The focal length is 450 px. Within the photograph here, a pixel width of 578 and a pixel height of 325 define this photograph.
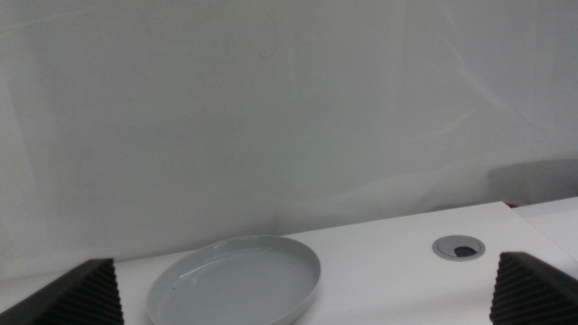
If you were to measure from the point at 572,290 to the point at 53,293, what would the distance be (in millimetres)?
106

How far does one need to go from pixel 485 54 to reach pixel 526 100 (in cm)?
9.5

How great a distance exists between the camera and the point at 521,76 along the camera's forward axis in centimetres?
62.4

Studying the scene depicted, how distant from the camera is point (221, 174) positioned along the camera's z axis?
59.8cm

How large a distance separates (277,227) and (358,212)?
118 millimetres

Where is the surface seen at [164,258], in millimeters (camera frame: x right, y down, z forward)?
(-167, 128, 608)

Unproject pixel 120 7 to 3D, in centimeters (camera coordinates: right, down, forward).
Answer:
(-19.2, -17.7, 52.5)

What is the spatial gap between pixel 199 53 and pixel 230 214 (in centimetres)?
21.4

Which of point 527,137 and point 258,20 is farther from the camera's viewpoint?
point 527,137

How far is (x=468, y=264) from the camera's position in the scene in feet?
1.61

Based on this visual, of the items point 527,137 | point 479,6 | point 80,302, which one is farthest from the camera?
point 527,137

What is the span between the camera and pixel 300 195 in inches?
24.57

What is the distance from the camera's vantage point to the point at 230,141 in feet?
1.93

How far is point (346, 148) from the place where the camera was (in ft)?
2.01

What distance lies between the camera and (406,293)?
1.496 feet

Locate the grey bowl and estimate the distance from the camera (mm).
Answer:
[237,287], 505 mm

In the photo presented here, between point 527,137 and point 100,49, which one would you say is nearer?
point 100,49

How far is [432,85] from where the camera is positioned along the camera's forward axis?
0.61 meters

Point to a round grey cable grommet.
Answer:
(460, 249)
